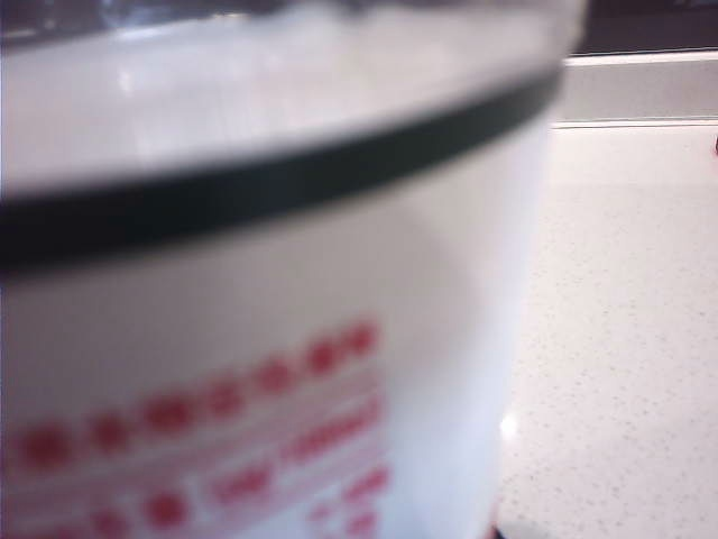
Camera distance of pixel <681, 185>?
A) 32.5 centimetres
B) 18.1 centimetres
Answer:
A)
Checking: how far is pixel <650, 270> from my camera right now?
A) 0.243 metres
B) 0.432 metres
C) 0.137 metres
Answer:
A)
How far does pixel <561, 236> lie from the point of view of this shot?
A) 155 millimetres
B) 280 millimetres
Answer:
B)
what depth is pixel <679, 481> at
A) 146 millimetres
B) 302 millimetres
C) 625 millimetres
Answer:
A)
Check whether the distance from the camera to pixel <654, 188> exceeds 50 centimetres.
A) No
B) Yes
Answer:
A)
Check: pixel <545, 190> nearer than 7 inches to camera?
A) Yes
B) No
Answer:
B)
